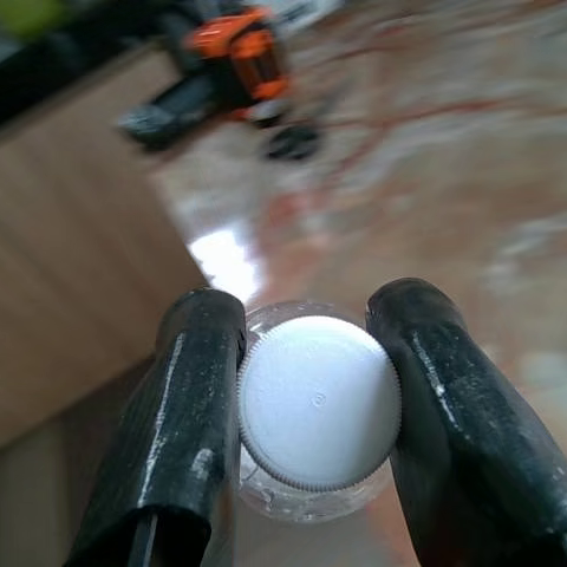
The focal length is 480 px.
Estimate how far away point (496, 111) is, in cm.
38.2
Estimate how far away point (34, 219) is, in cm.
96.7
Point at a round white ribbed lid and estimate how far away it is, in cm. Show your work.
Pixel: (318, 380)
Edge pixels: (319, 317), (319, 489)
Span in the image = 489 - 317 = 172 px
Physical span ≈ 2.8 cm
Distance from the camera = focal length × physical span / span in the image = 480 × 2.8 / 172 = 7.8 cm
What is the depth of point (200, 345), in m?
0.07
